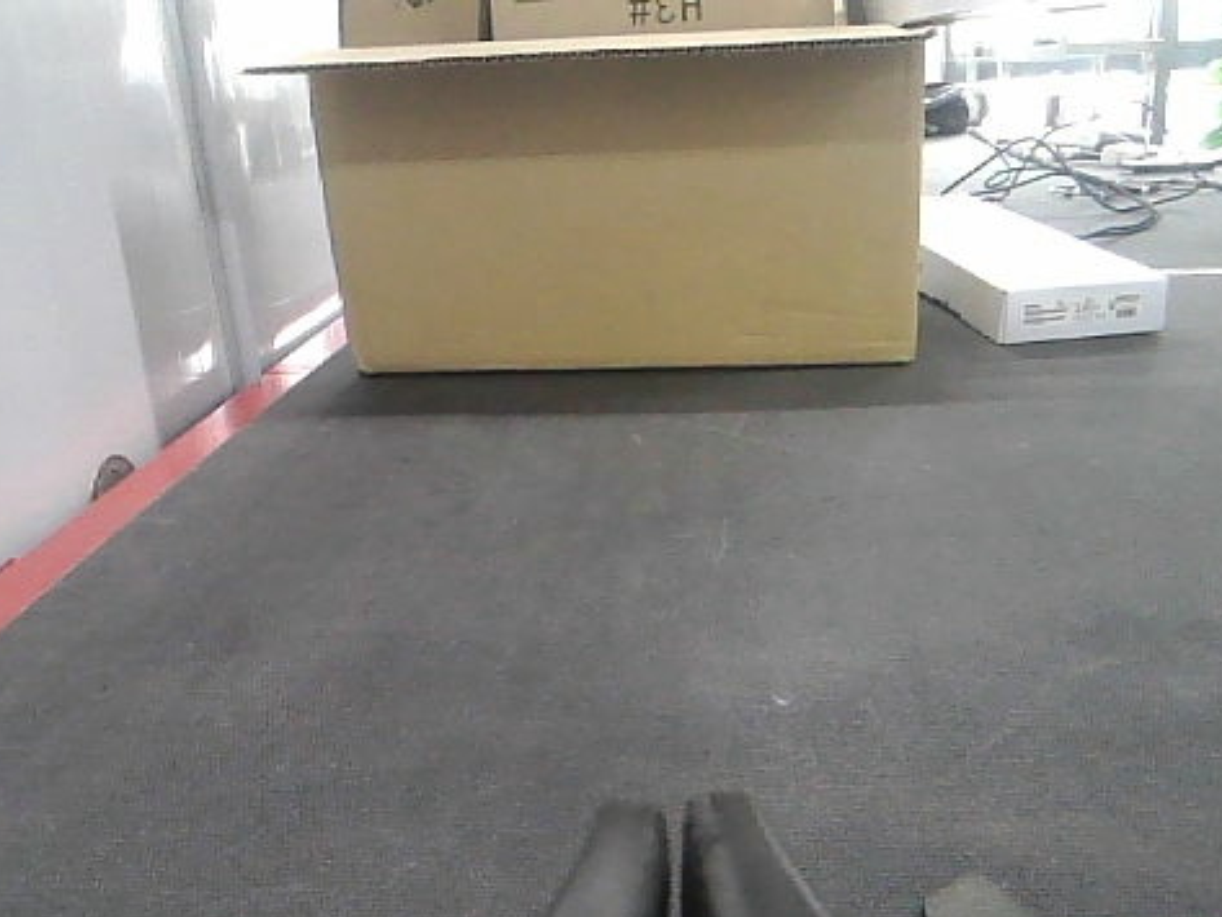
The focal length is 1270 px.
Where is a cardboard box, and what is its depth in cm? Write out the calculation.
Location: (618, 200)
Endpoints: (329, 206), (918, 194)
Span in the image = √((918 − 329)² + (206 − 194)²) = 589 px
Real span ≈ 45.6 cm
Depth = focal length × real span / span in the image = 1270 × 45.6 / 589 = 98.3 cm
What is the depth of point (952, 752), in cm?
47.4
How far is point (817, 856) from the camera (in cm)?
41.9
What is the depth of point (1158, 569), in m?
0.619
